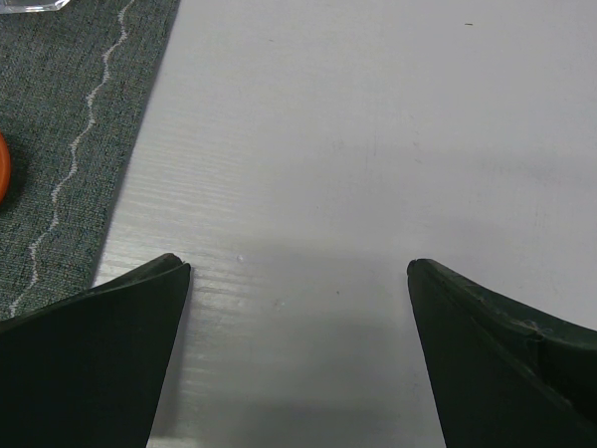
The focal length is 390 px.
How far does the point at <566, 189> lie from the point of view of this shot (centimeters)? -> It's 18.4 centimeters away.
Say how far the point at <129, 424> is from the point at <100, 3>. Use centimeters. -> The distance is about 18.1 centimeters.
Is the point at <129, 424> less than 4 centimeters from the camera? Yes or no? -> No.
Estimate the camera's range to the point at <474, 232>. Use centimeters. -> Estimated at 17.3 centimeters.
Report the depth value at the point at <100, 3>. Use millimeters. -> About 181 millimeters.
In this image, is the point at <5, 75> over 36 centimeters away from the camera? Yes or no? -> No.
